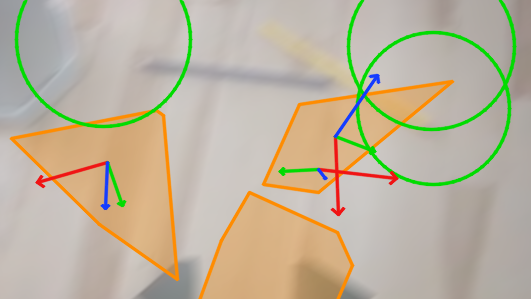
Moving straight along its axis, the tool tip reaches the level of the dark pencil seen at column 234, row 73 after 14 inches.
